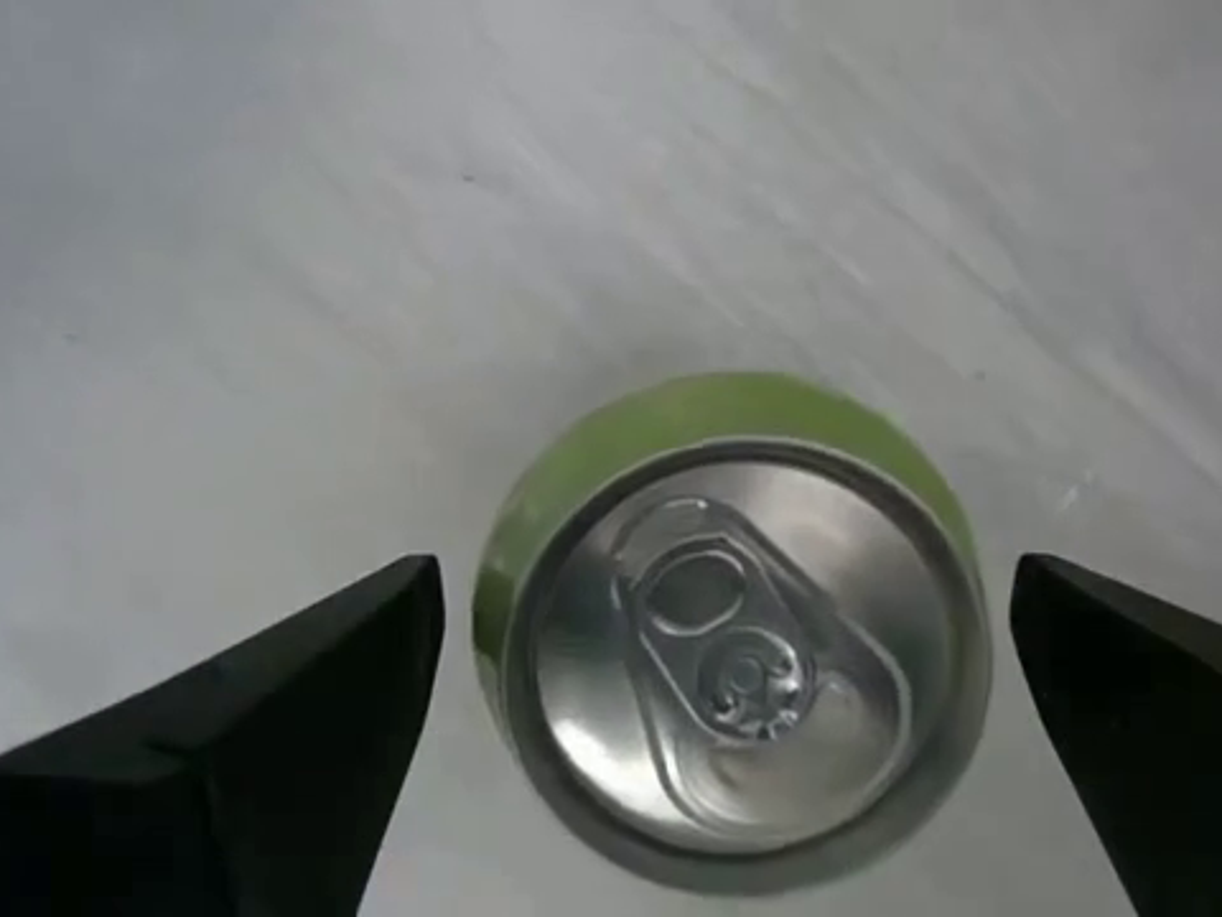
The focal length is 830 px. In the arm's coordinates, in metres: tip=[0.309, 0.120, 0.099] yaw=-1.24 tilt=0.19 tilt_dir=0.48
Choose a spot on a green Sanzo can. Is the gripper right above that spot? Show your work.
Green Sanzo can: at (724, 635)
Going straight down, the gripper lands at: (743, 600)
Gap right in the picture ~ -0.003 m
Gap up in the picture ~ 0.001 m
Picture right, in the arm's axes = (cos(yaw), sin(yaw)) = (cos(-1.24), sin(-1.24)) = (0.325, -0.946)
Picture up, in the arm's axes = (-sin(yaw), cos(yaw)) = (0.946, 0.325)
Move = gap right * picture right + gap up * picture up = -0.003 * (0.325, -0.946) + 0.001 * (0.946, 0.325) = (0.000, 0.003) m
New position = tip + move = (0.309, 0.120) + (0.000, 0.003) = (0.309, 0.123) m
Length of the move = sqrt(0.000**2 + 0.003**2) = 0.003 m
Lined up (within 0.02 m)? 0.003 < 0.02, so yes
